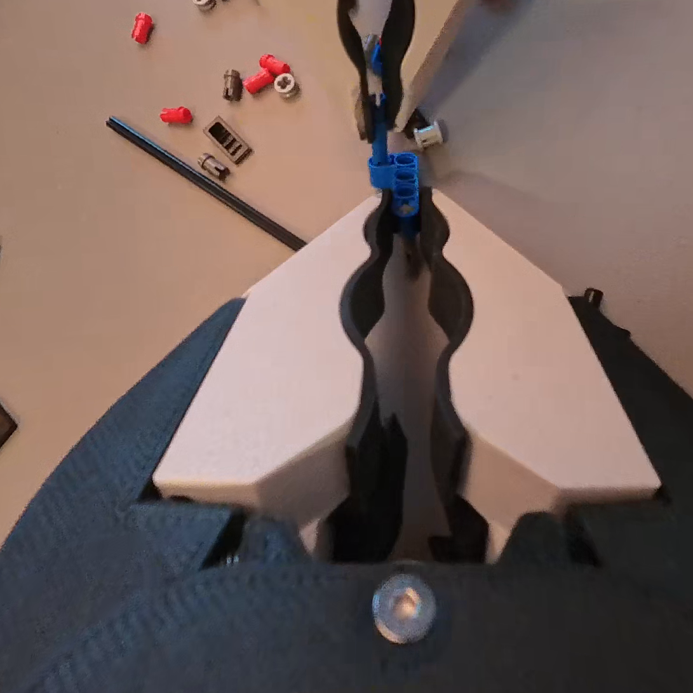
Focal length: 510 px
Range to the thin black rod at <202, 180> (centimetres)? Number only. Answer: 16.8
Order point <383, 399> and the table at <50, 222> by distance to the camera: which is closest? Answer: point <383, 399>
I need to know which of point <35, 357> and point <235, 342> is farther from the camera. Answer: point <35, 357>
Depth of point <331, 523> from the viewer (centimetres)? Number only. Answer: 15.2
